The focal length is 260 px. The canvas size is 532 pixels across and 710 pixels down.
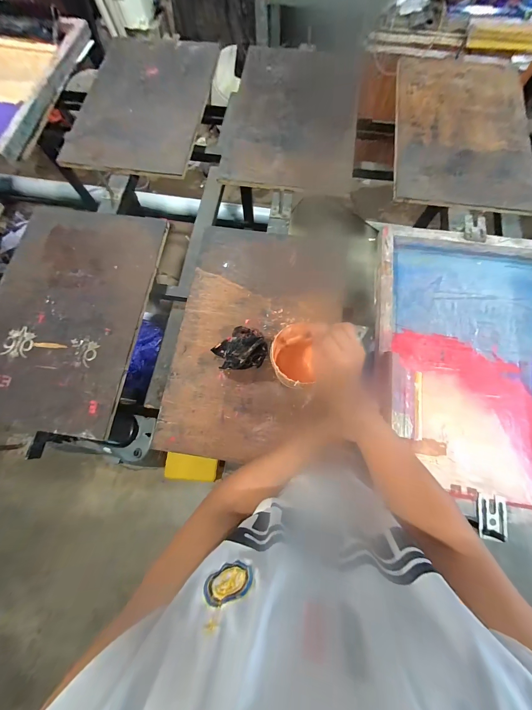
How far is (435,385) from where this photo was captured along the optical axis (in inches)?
23.80

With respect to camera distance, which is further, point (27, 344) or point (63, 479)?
point (63, 479)

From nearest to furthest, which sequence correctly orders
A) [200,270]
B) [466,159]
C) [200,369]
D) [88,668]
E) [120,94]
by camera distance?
[88,668] < [200,369] < [200,270] < [466,159] < [120,94]

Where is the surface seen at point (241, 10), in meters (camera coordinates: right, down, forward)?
(-0.169, -2.383, 1.810)

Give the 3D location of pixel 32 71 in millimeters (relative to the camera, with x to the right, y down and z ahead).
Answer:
(-885, -1076, 993)

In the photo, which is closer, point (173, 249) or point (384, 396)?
point (384, 396)

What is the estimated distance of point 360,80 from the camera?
153.1cm

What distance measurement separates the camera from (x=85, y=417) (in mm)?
615

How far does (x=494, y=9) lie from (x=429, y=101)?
134.0 cm

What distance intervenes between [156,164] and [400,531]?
1.236 metres

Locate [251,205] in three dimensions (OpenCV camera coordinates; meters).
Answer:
(-0.088, -0.889, 1.562)

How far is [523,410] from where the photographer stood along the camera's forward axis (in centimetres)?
58.6

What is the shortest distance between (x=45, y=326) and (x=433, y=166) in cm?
121.6

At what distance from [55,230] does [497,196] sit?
4.162ft

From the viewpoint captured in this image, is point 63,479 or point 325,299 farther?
point 63,479

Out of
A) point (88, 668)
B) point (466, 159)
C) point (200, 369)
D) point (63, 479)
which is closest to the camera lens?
point (88, 668)

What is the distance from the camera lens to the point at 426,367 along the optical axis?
0.617 meters

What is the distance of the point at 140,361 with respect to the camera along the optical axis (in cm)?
127.0

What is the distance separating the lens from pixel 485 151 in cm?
78.6

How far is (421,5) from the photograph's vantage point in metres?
1.337

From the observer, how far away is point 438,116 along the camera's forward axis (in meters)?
0.863

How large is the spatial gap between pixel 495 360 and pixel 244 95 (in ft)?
3.846

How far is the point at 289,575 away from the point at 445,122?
4.195 ft
